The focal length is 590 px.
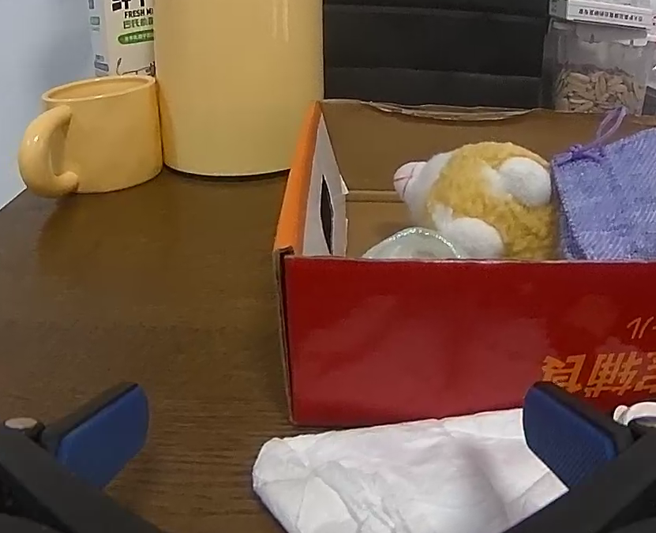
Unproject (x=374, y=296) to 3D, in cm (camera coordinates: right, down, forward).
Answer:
(1.4, 0.9, 17.9)

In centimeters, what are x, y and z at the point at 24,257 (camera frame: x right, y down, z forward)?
(-19.1, -0.4, 33.7)

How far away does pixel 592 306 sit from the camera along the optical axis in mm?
179

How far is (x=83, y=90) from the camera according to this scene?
0.458 metres

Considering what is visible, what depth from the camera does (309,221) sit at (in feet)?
0.727

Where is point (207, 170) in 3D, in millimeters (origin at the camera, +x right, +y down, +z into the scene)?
(-93, -73, 446)

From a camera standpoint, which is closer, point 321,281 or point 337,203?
point 321,281

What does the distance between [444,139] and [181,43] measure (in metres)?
0.207

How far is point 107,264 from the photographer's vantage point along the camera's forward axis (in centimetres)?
32.7

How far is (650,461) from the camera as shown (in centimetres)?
7.8

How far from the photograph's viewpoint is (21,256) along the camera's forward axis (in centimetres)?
33.7

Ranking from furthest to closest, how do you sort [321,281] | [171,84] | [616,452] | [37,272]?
1. [171,84]
2. [37,272]
3. [321,281]
4. [616,452]

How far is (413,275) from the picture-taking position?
17.5 centimetres

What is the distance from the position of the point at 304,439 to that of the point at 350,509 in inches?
1.40

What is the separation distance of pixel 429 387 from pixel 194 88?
316 mm

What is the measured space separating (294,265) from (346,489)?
69 mm

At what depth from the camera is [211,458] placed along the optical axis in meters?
0.198

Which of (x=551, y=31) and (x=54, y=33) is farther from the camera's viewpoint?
(x=54, y=33)

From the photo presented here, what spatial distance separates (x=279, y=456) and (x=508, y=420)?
0.080 metres

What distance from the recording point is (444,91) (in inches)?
21.86

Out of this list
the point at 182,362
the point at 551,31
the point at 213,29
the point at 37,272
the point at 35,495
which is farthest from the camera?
the point at 551,31

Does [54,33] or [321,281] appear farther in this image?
[54,33]

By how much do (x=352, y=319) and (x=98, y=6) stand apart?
44.2cm
